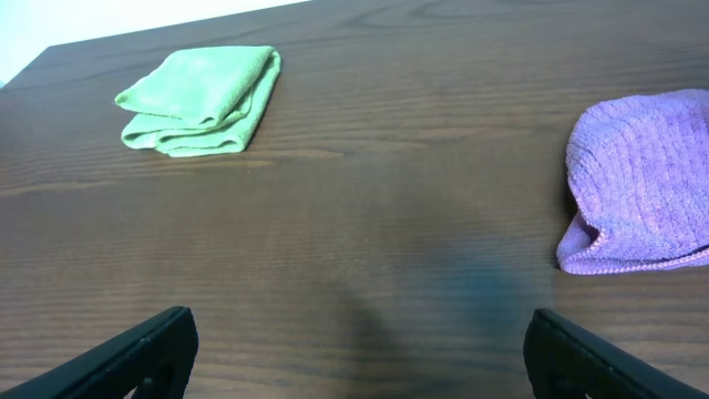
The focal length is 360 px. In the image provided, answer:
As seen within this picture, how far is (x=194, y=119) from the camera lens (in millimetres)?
334

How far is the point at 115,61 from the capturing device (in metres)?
0.515

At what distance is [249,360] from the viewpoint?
213 mm

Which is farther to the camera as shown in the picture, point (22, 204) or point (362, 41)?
point (362, 41)

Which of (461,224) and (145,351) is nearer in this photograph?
(145,351)

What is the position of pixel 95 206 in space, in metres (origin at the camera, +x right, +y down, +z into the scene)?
(-0.235, 0.006, 0.321)

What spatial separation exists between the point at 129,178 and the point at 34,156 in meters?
0.149

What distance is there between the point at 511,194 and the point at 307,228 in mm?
149

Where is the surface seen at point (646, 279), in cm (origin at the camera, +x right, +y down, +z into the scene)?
(16.6, 4.6, 20.5)

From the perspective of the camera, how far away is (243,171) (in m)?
0.319

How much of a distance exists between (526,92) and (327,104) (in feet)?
0.614

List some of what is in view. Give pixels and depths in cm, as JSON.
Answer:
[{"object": "cloth", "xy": [643, 188], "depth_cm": 22.5}]

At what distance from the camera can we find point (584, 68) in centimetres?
33.2

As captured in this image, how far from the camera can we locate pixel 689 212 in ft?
0.714

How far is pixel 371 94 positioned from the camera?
0.360m

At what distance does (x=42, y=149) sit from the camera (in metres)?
0.397

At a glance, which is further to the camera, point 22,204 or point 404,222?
point 22,204

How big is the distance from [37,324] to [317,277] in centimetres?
20.5
